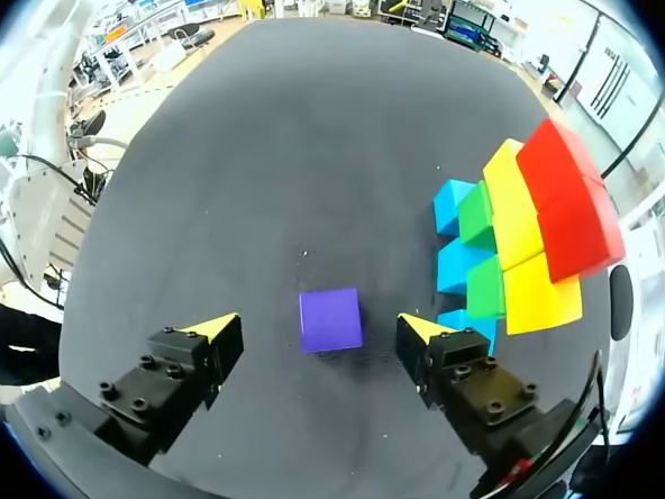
Query: Given the spot at pixel column 287, row 272 and the spot at pixel column 425, row 70, return the one farther from the camera. Format: JSON
Result: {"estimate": "spot at pixel column 425, row 70"}
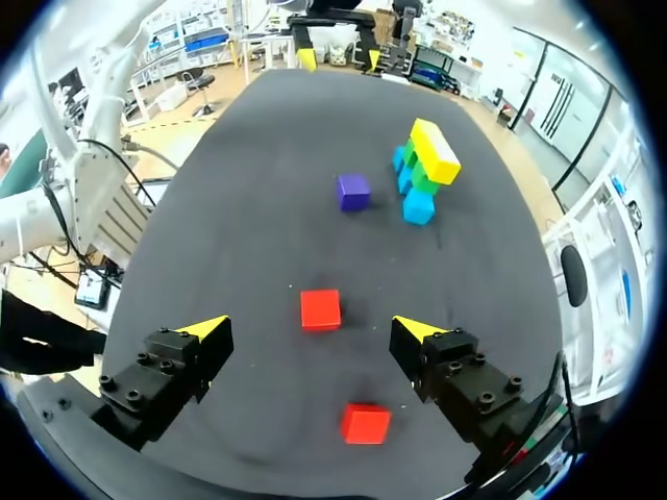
Query: Given the spot at pixel column 430, row 277 and the spot at pixel column 303, row 196, return the one farther from the camera. Format: JSON
Result: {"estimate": "spot at pixel column 303, row 196"}
